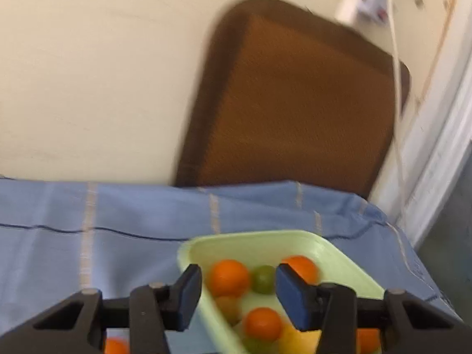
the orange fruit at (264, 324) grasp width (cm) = 3.2
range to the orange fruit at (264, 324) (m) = 0.233
